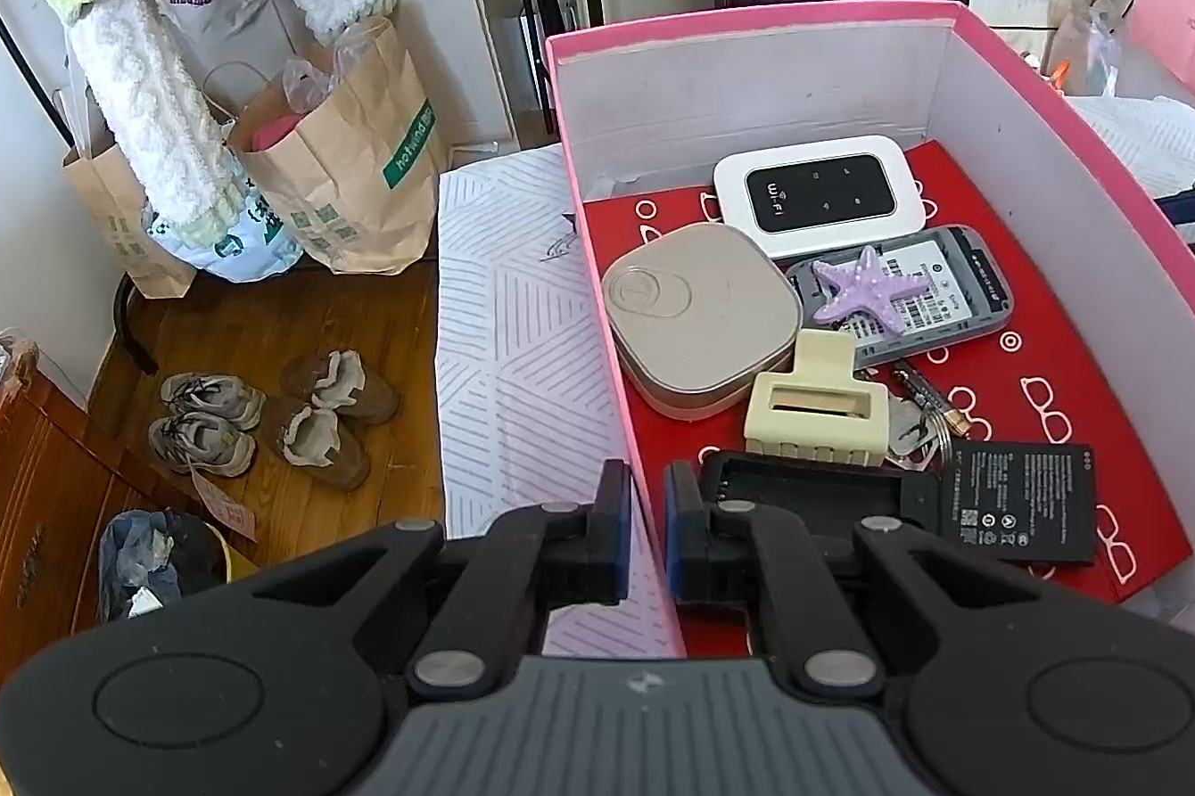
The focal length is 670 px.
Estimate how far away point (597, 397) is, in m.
0.265
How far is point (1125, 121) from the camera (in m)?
0.398
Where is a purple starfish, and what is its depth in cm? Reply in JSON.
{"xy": [866, 293], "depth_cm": 27.6}
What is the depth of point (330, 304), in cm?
118.3
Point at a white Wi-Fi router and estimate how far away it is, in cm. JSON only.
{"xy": [817, 195], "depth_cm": 31.1}
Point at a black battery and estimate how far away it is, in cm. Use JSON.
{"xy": [1022, 503], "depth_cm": 20.6}
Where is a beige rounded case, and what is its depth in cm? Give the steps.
Pixel: (701, 315)
Edge pixels: (618, 360), (784, 277)
Size in the image = sqrt((784 - 618)^2 + (360 - 277)^2) = 186 px
True size: about 7.7 cm
Depth = focal length * true size / size in the image = 670 * 7.7 / 186 = 27.7 cm
